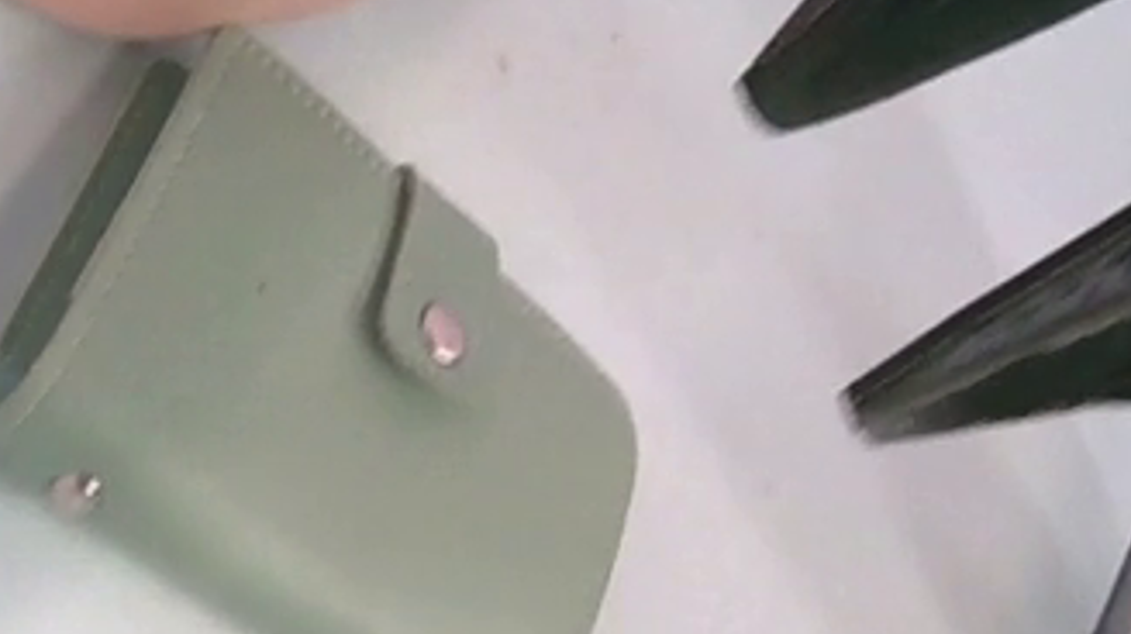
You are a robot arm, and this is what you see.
1. If the wallet gets towed away from the middle of the image, which side goes last, left or right?
right
2. For the slowest grab of the wallet, should the gripper parked at the left or right edge of the picture be used?
right
